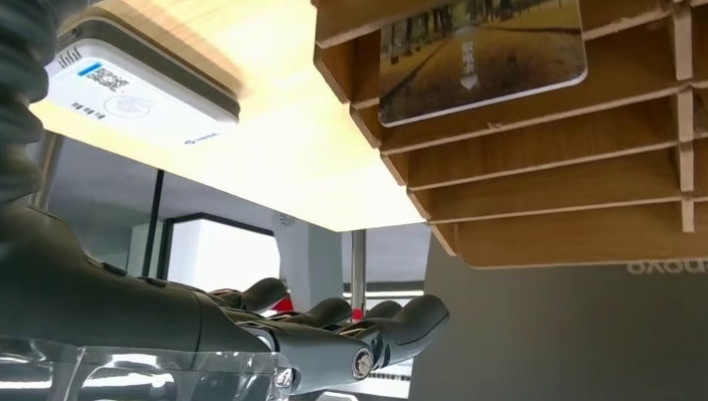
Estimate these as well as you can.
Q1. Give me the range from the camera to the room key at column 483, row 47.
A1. It's about 12.3 cm away.

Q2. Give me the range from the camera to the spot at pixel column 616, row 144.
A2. It's about 16.4 cm away.

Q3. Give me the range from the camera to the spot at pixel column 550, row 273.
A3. It's about 32.8 cm away.

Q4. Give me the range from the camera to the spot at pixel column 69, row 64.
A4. It's about 26.5 cm away.

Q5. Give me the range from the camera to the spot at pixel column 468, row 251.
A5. It's about 23.6 cm away.

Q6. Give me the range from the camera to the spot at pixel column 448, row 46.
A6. It's about 12.9 cm away.

